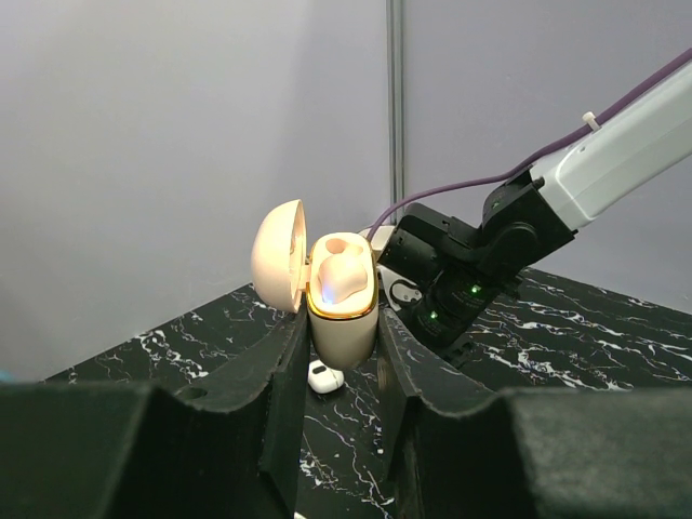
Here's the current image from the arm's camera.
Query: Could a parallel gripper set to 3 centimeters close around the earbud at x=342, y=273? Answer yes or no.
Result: Yes.
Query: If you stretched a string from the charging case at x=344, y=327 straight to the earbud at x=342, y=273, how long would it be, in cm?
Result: About 1.7 centimeters.
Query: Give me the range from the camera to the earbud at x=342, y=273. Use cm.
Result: About 13.0 centimeters.
